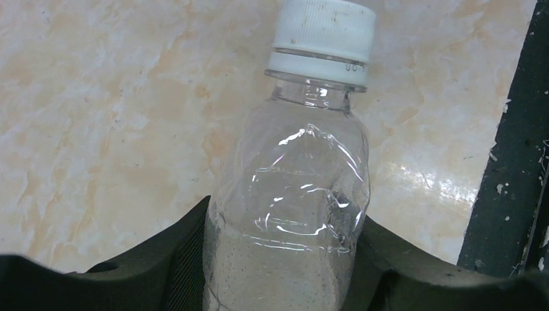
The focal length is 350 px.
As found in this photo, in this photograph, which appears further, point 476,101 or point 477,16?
point 477,16

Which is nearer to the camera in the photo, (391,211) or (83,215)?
(391,211)

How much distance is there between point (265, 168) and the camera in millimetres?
94

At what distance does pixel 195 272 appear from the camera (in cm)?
10.3

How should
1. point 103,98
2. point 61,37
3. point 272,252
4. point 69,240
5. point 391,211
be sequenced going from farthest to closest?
1. point 61,37
2. point 103,98
3. point 69,240
4. point 391,211
5. point 272,252

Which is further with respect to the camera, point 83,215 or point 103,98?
point 103,98

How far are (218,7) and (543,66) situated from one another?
0.849 ft

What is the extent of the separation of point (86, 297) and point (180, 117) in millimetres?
235

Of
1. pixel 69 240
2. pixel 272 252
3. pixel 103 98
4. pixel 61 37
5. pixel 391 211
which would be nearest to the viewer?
pixel 272 252

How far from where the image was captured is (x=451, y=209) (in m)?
0.214

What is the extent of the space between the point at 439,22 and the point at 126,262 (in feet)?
0.888

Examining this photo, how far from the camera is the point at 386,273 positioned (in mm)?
82

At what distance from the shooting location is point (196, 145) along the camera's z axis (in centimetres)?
25.9

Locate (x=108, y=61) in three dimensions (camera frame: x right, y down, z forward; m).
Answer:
(-0.146, -0.082, 0.301)

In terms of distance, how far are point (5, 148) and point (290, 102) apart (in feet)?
0.985

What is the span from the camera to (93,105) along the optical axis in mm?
288

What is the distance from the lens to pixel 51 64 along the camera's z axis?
1.026ft

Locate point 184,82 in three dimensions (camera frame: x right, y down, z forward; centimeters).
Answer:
(-7.3, -5.9, 28.0)

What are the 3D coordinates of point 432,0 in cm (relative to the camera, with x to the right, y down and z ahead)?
(12.3, -12.0, 26.6)

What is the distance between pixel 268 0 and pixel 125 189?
19.4 cm

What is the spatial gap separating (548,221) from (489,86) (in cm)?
9.4

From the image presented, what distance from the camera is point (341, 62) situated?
9.5 centimetres

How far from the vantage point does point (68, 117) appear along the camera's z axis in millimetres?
289
